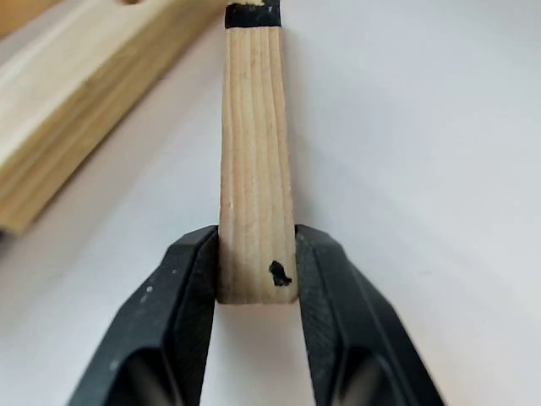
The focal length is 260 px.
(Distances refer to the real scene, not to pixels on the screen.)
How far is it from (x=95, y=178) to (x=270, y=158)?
77 mm

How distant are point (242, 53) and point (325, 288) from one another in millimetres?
112

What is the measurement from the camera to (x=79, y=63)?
0.106 metres

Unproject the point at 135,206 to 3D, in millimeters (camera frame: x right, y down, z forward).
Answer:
(-53, -5, 109)

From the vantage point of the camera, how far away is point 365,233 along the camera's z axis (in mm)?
105

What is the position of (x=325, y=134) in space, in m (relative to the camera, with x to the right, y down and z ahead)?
(0.030, -0.039, 0.120)

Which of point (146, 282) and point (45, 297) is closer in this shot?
point (146, 282)

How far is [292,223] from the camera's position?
0.092 metres

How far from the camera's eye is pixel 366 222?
0.348 feet

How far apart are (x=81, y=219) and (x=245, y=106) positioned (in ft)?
0.272

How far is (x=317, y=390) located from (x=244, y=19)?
0.157 m

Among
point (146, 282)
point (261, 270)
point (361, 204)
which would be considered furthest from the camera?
point (361, 204)

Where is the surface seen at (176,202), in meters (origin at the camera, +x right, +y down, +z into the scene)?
(-0.037, -0.006, 0.109)

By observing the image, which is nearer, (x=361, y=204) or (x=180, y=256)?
(x=180, y=256)

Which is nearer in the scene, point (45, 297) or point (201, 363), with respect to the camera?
point (201, 363)

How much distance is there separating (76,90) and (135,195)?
46 millimetres

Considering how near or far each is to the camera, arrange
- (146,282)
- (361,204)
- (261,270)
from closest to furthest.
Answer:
(146,282), (261,270), (361,204)

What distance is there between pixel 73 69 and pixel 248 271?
109mm

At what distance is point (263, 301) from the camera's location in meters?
0.085

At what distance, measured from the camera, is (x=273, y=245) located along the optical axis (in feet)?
0.291

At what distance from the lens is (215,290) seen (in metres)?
0.084

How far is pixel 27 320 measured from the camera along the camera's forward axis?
0.094 meters

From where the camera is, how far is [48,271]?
10.0cm
